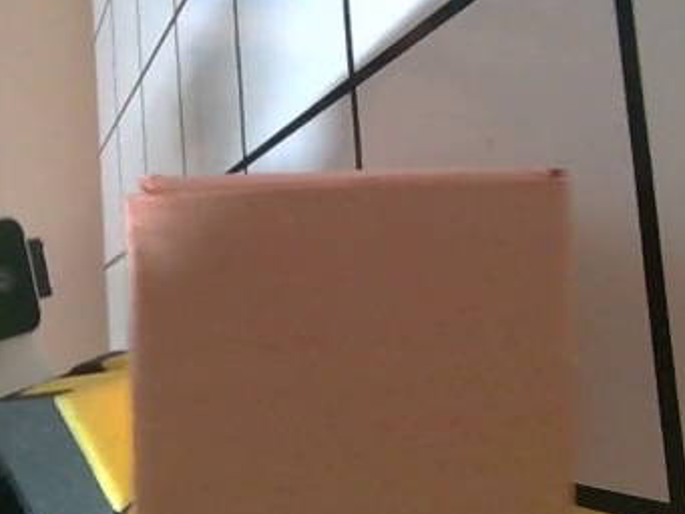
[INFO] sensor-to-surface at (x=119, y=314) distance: 25.3 inches
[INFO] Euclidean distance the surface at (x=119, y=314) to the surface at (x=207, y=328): 23.3 inches
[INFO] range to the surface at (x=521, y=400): 3.1 inches
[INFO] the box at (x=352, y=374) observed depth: 3.0 inches
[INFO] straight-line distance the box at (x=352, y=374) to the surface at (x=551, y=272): 0.9 inches
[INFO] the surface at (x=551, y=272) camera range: 3.1 inches
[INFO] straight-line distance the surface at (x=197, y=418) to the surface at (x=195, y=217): 0.8 inches
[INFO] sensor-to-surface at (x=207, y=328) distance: 3.0 inches
